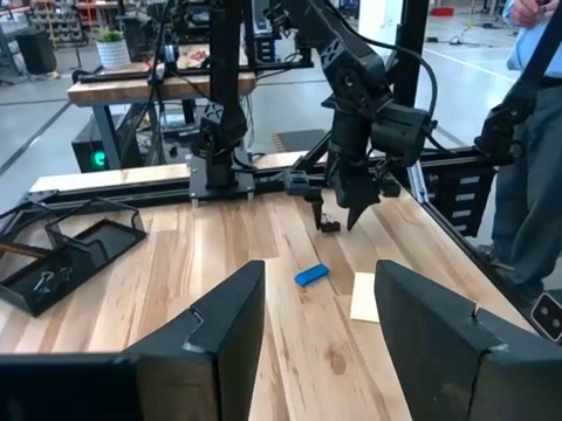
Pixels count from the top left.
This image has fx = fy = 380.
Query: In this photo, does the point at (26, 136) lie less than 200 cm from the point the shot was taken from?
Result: no
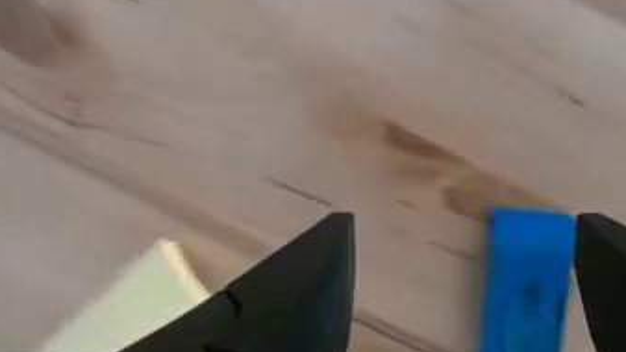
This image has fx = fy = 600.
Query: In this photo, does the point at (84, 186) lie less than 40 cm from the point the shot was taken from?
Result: yes
